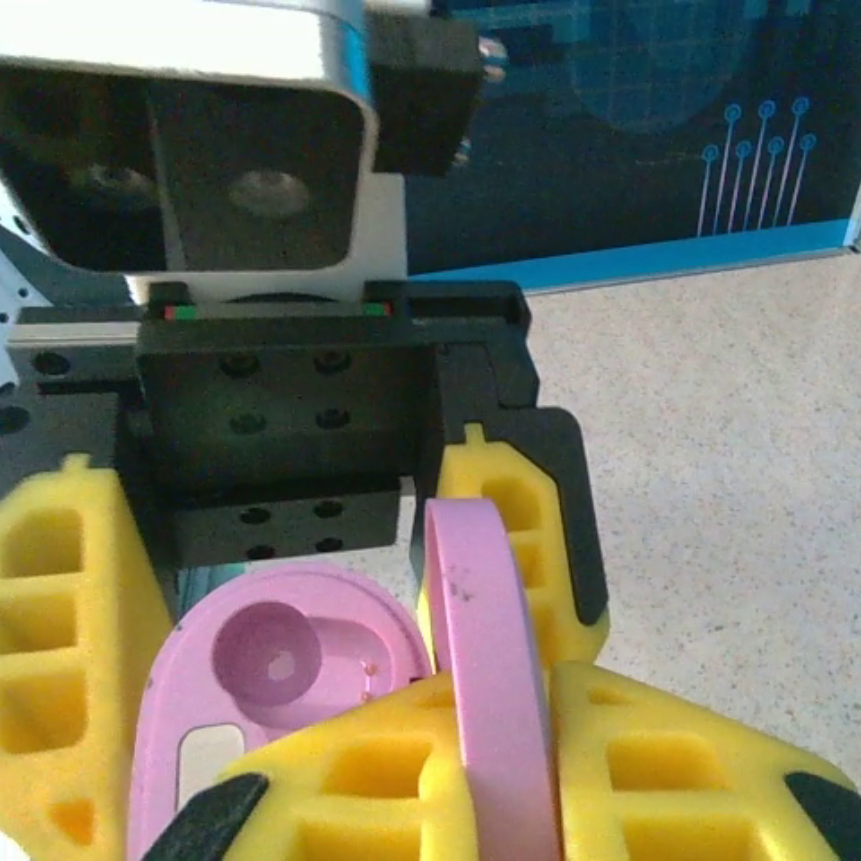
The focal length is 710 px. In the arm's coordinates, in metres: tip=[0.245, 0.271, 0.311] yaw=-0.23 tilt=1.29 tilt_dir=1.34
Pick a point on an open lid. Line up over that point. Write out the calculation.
Open lid: at (494, 664)
Where the gripper would land: (522, 698)
Offset right in the picture ≈ -0.002 m
Offset up in the picture ≈ -0.009 m (measured in the arm's xy plane; from this camera angle, the point appears above the landing spot)
Picture right, in the arm's axes = (cos(yaw), sin(yaw)) = (cos(-0.23), sin(-0.23)) = (0.974, -0.228)
Picture up, in the arm's axes = (-sin(yaw), cos(yaw)) = (0.228, 0.974)
Move = offset right × picture right + offset up × picture up = -0.002 × (0.974, -0.228) + (-0.009) × (0.228, 0.974) = (-0.004, -0.008) m
Goal = tip + move = (0.245, 0.271) + (-0.004, -0.008) = (0.241, 0.263) m
Distance to move = √((-0.004)² + (-0.008)²) = 0.009 m
Already lined up (within 0.02 m)? 0.009 < 0.02, so yes
